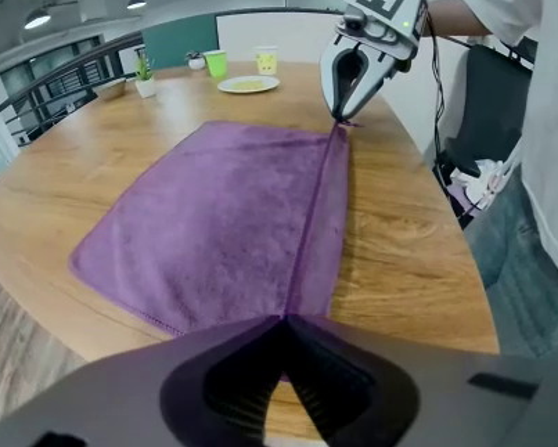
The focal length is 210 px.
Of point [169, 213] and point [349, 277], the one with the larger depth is point [169, 213].
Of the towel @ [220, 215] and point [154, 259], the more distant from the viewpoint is the towel @ [220, 215].
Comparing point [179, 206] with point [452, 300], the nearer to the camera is point [452, 300].
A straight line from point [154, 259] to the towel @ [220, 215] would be 2.8 in long.
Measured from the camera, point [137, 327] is 4.9 in away.
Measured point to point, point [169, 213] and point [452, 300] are 10.5 in apart.
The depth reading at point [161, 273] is 6.0 in.
